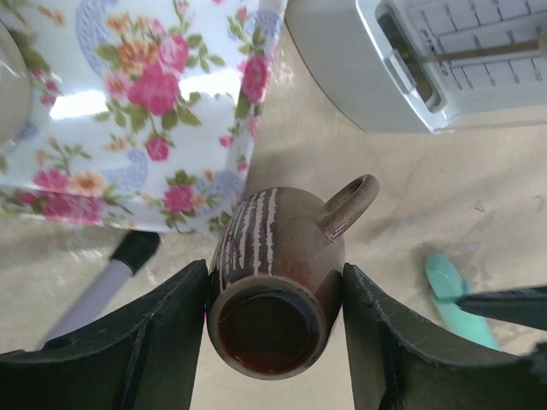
Pixel column 232, row 363 has a depth from the camera of 121 millimetres.
Given pixel column 282, row 140 and pixel column 236, row 377, the farther one from the lens is pixel column 236, row 377.
In camera coordinates, pixel column 118, row 237 has a depth of 219 millimetres.
